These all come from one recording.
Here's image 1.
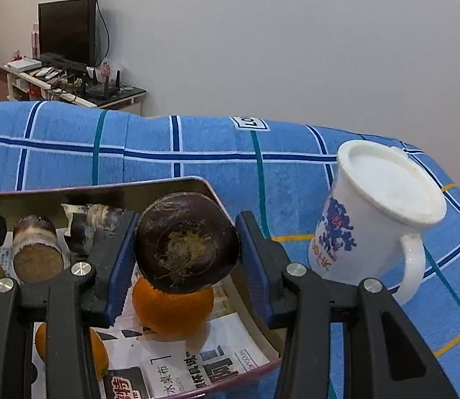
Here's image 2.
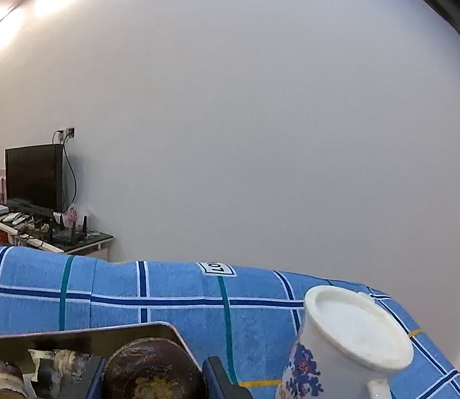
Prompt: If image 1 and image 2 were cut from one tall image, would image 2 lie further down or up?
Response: up

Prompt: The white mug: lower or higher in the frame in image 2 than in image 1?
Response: lower

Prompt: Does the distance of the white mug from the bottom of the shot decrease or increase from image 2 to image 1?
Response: increase

